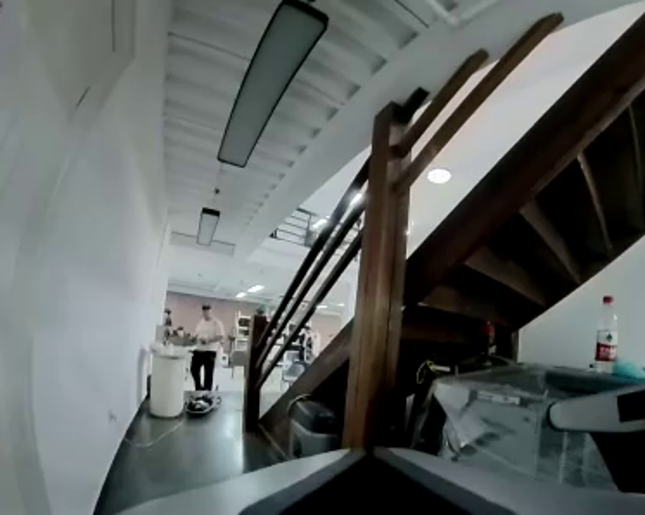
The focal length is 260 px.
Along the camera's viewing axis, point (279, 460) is 176 centimeters out.
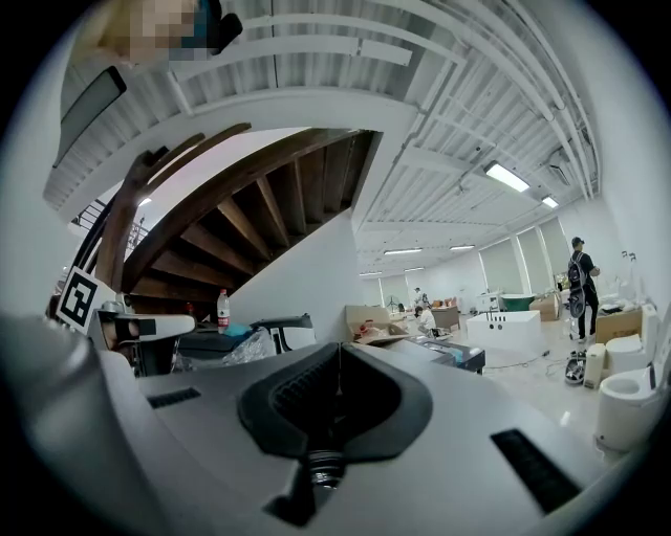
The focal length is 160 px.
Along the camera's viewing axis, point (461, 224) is 326 centimeters out.
